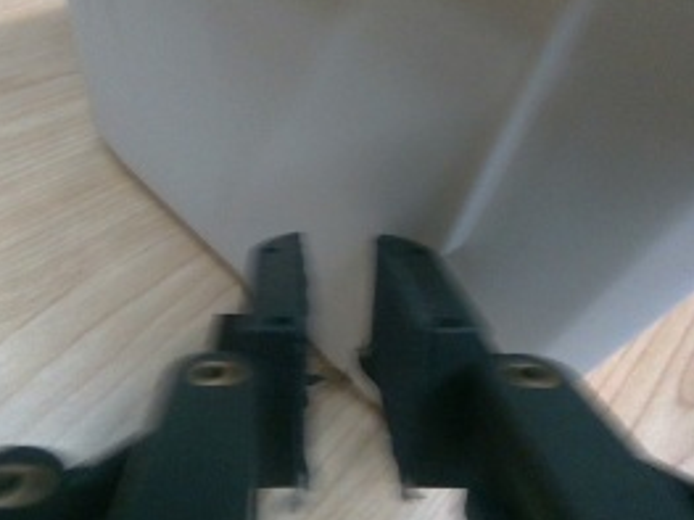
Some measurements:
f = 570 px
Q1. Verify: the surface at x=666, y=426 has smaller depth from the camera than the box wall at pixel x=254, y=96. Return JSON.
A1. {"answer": false}

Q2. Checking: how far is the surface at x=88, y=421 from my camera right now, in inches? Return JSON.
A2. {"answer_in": 5.1}

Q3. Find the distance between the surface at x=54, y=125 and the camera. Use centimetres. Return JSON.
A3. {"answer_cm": 18.7}

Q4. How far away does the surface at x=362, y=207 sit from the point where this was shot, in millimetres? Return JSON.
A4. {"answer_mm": 101}

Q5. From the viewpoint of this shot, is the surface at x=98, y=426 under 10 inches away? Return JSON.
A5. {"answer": true}

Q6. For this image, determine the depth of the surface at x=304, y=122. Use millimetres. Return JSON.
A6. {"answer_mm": 100}

